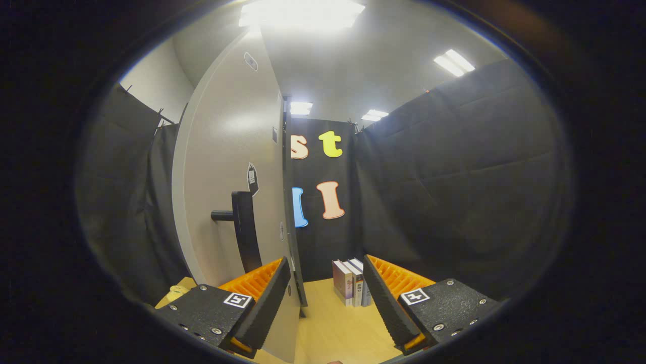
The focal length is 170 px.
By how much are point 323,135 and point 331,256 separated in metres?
1.03

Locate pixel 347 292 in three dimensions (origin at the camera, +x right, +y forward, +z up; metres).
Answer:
(0.083, 0.515, -0.462)

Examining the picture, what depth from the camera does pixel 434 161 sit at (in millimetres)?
749

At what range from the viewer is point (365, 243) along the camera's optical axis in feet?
3.58

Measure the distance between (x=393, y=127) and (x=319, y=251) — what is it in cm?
111.2

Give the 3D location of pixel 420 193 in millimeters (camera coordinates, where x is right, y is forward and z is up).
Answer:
(531, 829, -34)

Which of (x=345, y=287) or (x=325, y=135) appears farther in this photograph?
(x=325, y=135)

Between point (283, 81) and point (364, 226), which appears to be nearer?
point (364, 226)

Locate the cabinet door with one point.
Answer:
(229,167)

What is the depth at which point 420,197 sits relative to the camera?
827mm

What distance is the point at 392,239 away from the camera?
965 mm

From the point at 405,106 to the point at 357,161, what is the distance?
0.61 meters

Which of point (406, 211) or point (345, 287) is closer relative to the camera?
point (345, 287)

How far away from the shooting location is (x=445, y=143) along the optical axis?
67.5cm

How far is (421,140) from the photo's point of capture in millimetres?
821

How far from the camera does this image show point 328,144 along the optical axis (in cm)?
122.2

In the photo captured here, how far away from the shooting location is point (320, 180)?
115.9cm

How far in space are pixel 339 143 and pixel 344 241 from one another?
0.84 meters
